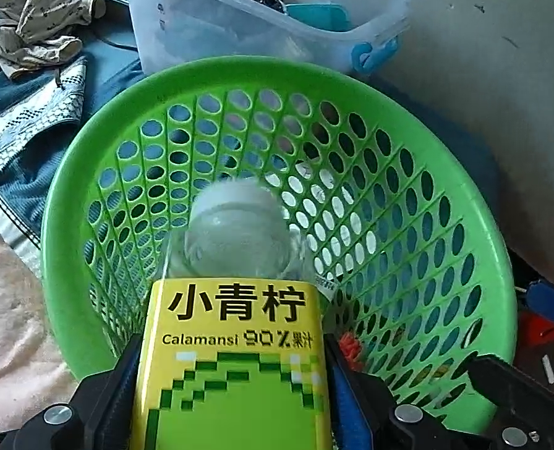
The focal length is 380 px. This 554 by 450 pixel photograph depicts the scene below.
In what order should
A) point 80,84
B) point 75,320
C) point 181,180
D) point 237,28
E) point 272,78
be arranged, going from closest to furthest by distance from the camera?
point 75,320 → point 272,78 → point 181,180 → point 237,28 → point 80,84

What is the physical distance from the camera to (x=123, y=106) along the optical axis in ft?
0.63

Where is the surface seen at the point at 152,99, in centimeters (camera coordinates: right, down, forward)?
(-7.1, -7.5, 20.6)

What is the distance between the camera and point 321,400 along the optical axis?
8.9 centimetres

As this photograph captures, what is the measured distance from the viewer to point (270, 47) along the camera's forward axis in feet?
1.48

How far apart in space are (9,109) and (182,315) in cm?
72.1

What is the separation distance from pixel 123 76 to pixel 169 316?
684 mm

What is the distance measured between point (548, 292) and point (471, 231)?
0.09 metres

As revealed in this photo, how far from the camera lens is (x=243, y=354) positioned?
3.69 inches

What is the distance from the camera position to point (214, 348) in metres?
0.09

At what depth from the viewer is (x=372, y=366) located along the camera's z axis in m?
0.30

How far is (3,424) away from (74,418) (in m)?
0.09

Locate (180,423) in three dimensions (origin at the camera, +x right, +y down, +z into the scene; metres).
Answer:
(-0.022, 0.047, 0.080)

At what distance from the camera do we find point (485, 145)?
0.76 metres

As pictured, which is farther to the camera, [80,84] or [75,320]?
[80,84]

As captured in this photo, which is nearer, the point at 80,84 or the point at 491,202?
the point at 80,84

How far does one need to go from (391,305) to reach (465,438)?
0.24 m

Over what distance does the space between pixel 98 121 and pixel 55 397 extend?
13.6cm

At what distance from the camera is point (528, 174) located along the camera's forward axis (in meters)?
0.74

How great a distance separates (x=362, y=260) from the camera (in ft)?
1.11

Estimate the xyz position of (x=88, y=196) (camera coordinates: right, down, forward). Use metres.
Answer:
(-0.090, -0.015, 0.167)

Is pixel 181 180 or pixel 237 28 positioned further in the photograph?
pixel 237 28

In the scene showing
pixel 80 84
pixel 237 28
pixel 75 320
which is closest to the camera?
pixel 75 320
